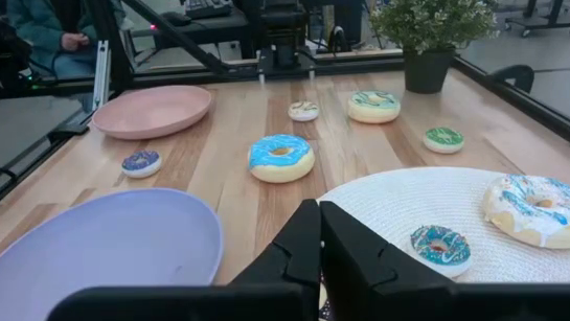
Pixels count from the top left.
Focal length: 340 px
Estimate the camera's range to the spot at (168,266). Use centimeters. 30.0 cm.
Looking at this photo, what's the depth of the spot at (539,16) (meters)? 4.096 m.
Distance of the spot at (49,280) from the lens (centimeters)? 29.4 cm.
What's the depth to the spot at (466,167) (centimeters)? 40.6 cm.
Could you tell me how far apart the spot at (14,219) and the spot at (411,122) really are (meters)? 0.531 m.
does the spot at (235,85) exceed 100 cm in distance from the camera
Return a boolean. False
